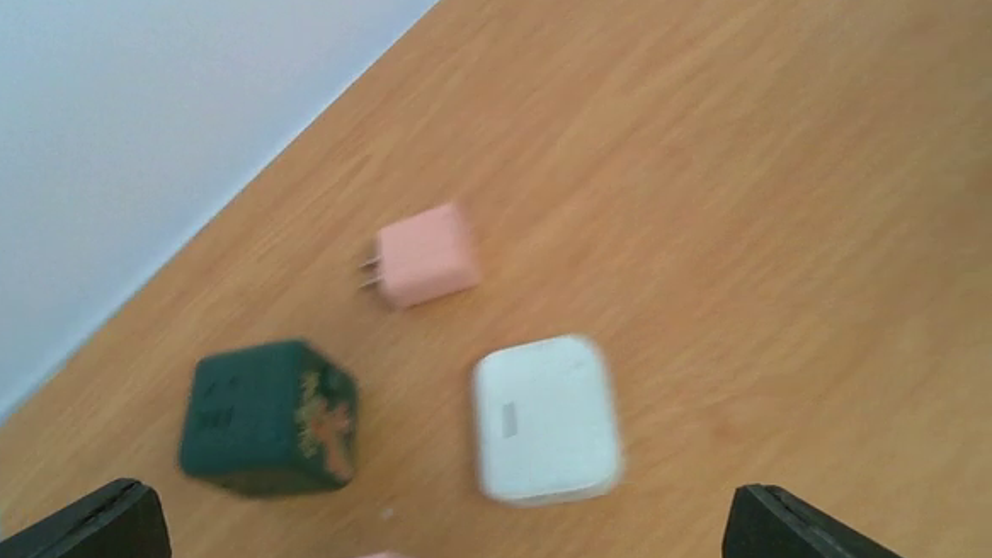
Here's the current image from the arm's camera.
### With the camera's leftward direction counted as positive, is the sideways correction the gripper needs to line up with the dark green socket cube at pixel [271, 414] negative or positive?
positive

### If the photo were cut vertically halfway between the pink adapter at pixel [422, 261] and the dark green socket cube at pixel [271, 414], would the pink adapter be on the right or left piece?
right

### If y counts upward from the bottom of the image, does min(y of the dark green socket cube at pixel [271, 414], y of the pink adapter) equal the y of the dark green socket cube at pixel [271, 414]?
yes

